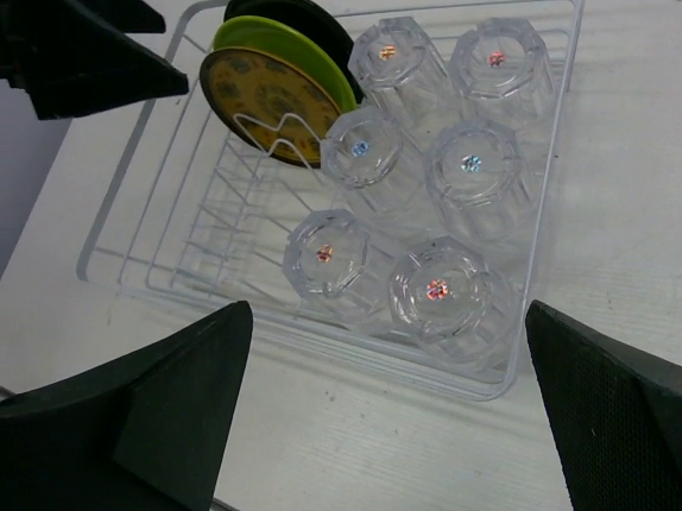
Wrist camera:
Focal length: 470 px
- Panning which way, right or left, would be sensible if you want the rack at (199, 210) centred in the shot?
- Left.
- If the goal is to get the rack at (199, 210) nearer the photo's vertical midline, should I tap its right or left side?
- Left.
